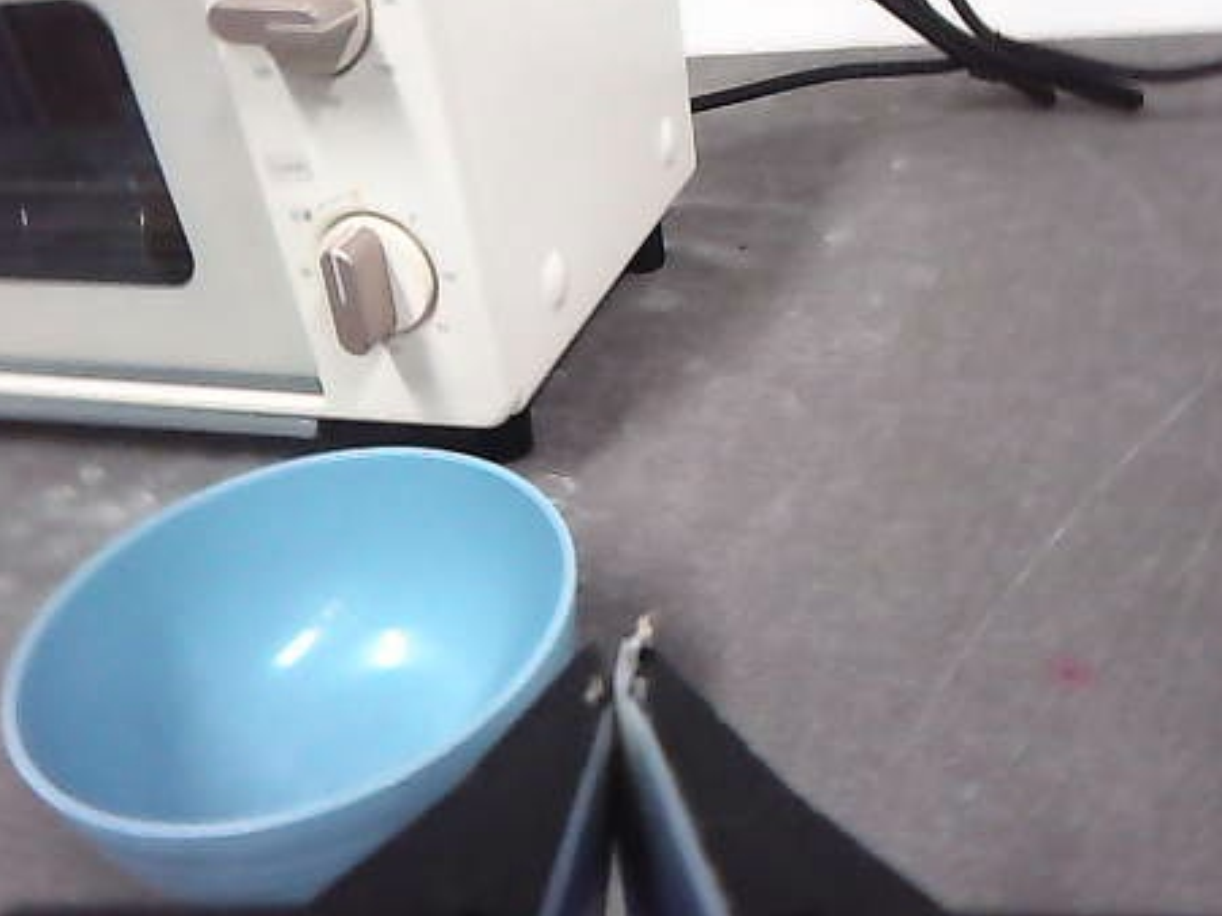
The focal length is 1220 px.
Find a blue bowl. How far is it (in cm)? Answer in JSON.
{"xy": [275, 673], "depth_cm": 31.5}
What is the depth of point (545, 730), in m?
0.106
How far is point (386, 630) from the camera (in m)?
0.321
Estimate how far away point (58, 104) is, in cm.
35.6
